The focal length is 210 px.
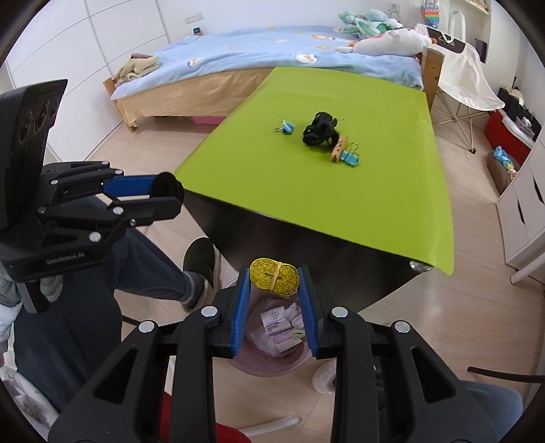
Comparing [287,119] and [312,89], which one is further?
[312,89]

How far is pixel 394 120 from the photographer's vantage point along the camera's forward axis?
35.0cm

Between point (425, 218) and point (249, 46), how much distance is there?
1.155 metres

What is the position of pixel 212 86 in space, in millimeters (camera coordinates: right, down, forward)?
(-263, -595, 763)

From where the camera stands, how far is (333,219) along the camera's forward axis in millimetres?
241

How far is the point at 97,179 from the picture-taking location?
127 millimetres

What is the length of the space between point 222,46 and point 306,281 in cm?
146.1

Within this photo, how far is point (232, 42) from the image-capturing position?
1031mm

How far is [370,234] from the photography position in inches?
8.82

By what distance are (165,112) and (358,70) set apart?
1.068 meters

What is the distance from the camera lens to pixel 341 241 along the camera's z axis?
232 millimetres

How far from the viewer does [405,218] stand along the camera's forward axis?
22.9 centimetres

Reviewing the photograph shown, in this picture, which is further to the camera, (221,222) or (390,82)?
(390,82)

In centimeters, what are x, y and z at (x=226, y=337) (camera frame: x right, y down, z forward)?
(-1.7, 4.3, 6.8)

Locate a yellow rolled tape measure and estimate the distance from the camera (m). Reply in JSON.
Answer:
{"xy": [274, 277], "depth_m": 0.116}

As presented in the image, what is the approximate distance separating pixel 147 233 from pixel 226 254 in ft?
1.538

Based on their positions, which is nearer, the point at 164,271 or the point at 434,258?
the point at 434,258

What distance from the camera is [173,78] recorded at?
0.774 m
